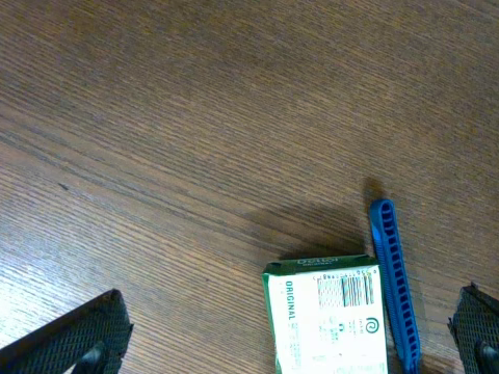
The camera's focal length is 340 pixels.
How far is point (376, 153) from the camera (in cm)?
18.3
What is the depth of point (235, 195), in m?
0.183
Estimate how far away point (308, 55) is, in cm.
18.2
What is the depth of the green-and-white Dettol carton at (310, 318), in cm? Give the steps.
Physical size ≈ 5.2 cm
Opposite edges: (270, 321), (383, 313)
Size in the image = √((383 − 270)² + (321 − 313)²) = 113 px
Distance = focal length × physical size / size in the image = 340 × 5.2 / 113 = 15.6 cm
